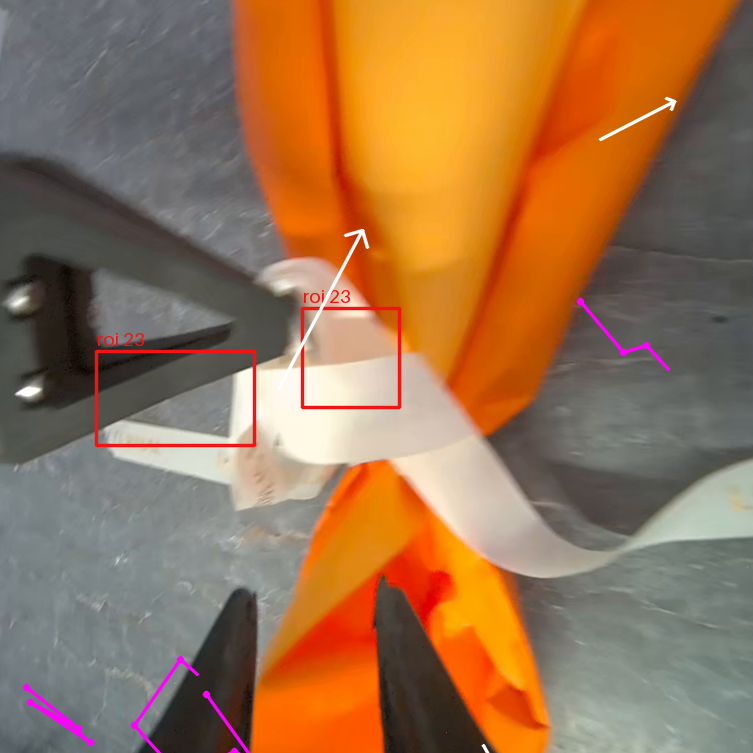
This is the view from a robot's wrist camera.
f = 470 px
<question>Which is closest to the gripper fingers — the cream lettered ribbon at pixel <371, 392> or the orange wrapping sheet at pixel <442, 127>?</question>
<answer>the cream lettered ribbon</answer>
